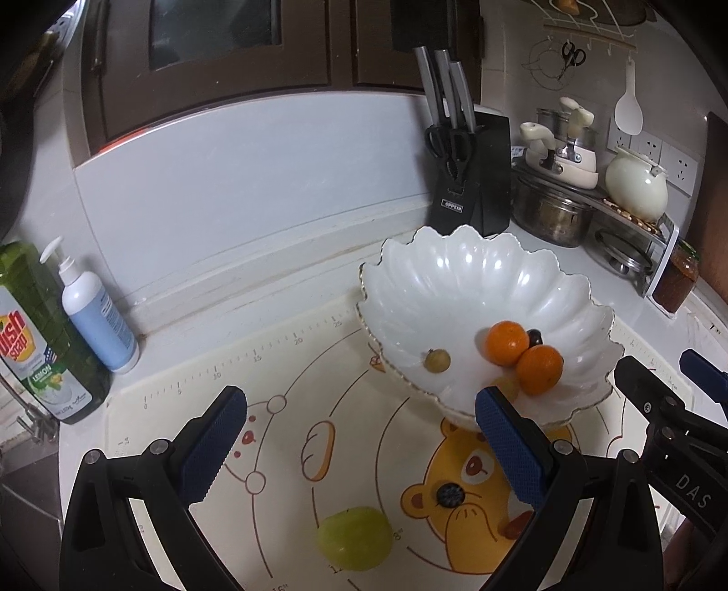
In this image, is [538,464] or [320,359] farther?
[320,359]

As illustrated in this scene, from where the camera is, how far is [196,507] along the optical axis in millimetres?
158

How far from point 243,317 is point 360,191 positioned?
10.06 inches

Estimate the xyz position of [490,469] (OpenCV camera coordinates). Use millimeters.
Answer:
(106, 132, 185)

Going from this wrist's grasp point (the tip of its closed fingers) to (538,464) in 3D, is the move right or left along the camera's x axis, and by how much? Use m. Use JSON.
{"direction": "right", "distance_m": 0.050}

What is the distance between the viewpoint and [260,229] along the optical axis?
35.1 centimetres

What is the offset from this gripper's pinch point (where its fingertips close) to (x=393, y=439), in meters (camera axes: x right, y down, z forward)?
(0.028, 0.074, 0.084)

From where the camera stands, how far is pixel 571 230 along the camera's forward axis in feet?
1.436

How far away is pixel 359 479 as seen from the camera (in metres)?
0.189

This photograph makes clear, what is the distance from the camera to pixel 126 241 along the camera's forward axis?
0.246 metres

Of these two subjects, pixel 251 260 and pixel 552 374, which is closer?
pixel 552 374

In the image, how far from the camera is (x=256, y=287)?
0.374m

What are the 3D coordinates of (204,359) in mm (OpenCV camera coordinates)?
(-177, 58, 279)

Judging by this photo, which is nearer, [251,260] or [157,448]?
[157,448]

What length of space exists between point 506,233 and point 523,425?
329 millimetres

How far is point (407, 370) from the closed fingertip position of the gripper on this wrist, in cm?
11.7

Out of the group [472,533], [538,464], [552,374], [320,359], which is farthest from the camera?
[320,359]

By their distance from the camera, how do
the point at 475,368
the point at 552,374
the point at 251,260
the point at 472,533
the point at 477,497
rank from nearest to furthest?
the point at 472,533 → the point at 477,497 → the point at 552,374 → the point at 475,368 → the point at 251,260

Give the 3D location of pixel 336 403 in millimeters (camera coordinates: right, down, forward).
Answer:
(-22, 86, 243)

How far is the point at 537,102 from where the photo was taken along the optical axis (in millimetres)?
452

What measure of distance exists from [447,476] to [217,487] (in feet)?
0.621

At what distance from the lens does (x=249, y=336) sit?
0.307 meters

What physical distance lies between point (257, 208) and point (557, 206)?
53.4cm

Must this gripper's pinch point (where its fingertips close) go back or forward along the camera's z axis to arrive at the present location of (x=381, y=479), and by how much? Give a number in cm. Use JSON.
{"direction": "forward", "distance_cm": 5.8}

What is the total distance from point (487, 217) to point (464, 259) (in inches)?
5.75

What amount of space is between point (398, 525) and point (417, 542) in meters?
0.020

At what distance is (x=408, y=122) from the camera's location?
373 millimetres
